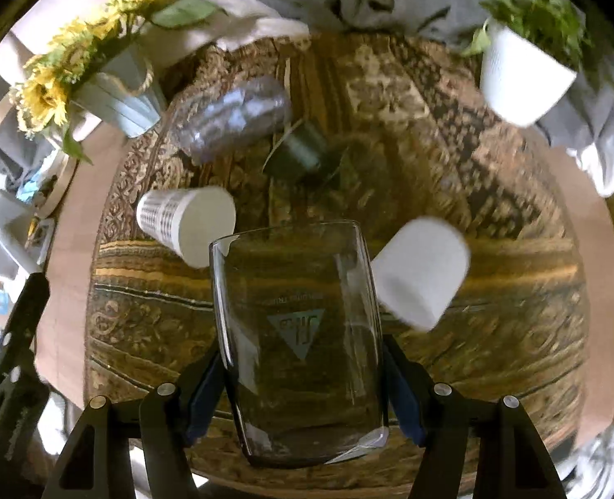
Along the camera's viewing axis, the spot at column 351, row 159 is 26 centimetres out.
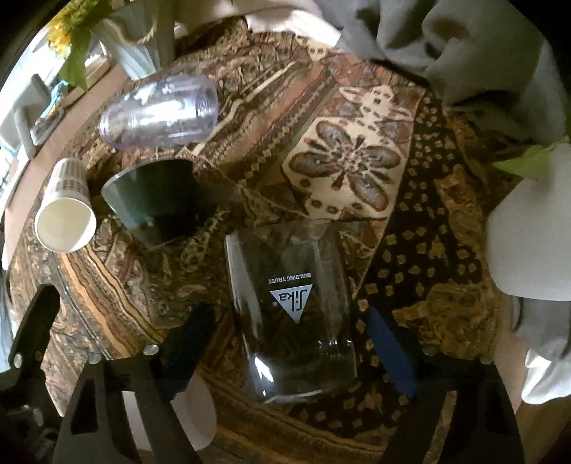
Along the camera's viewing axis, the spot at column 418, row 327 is 15 centimetres out.
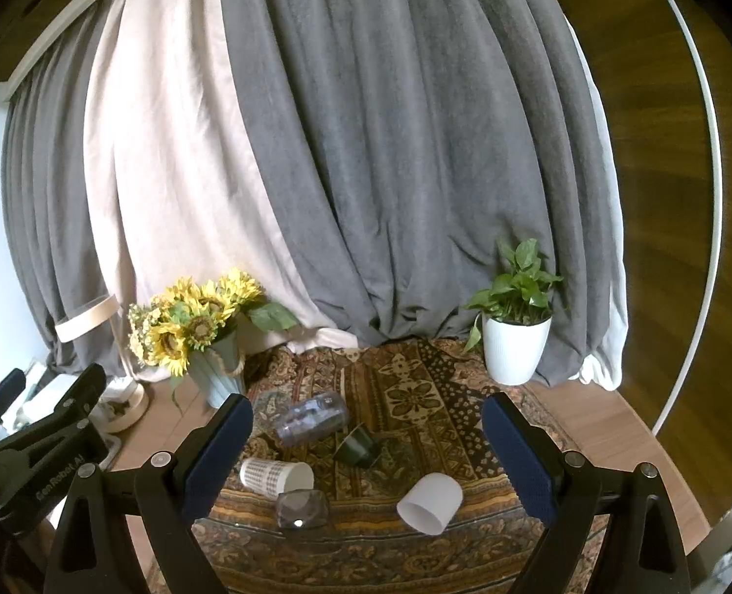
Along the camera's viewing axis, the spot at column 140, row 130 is 44 centimetres out.
